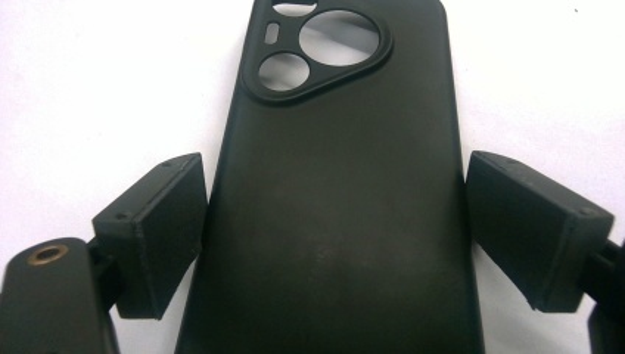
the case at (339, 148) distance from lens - 9 cm
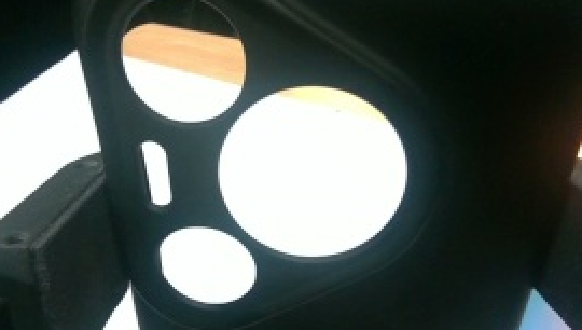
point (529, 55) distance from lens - 7 cm
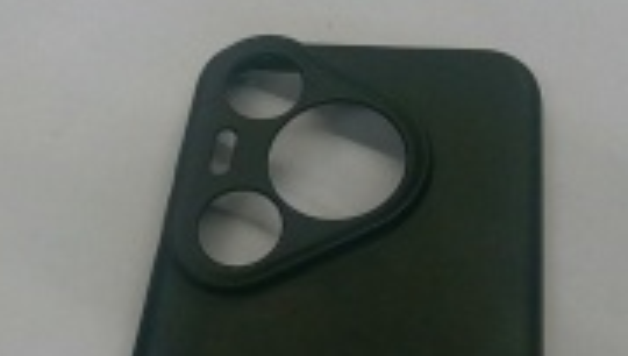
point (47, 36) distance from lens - 20 cm
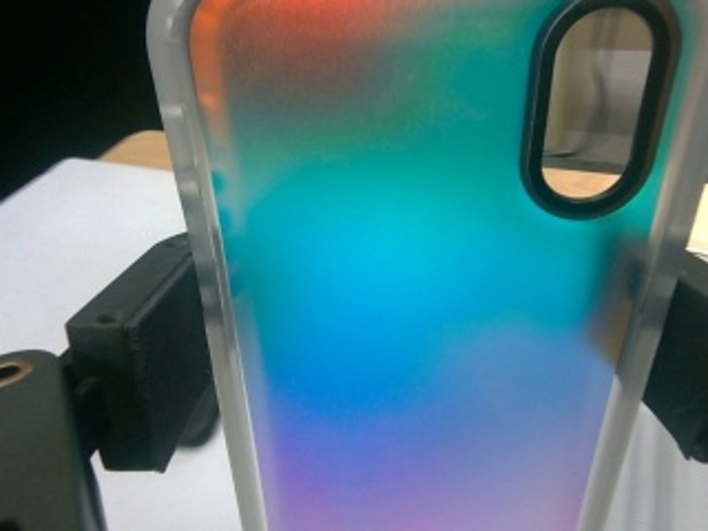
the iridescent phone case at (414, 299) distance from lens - 8 cm
